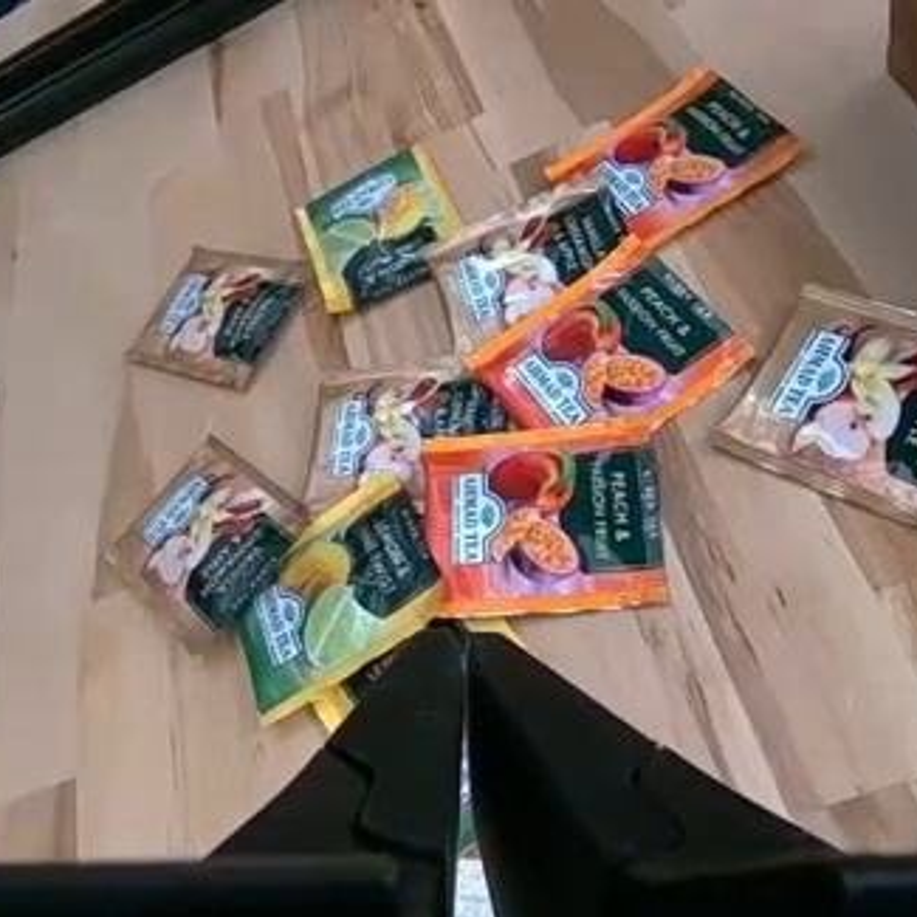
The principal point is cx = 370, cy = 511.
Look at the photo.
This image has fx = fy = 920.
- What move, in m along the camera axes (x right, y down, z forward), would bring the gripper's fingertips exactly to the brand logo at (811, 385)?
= (0.121, -0.057, 0.173)
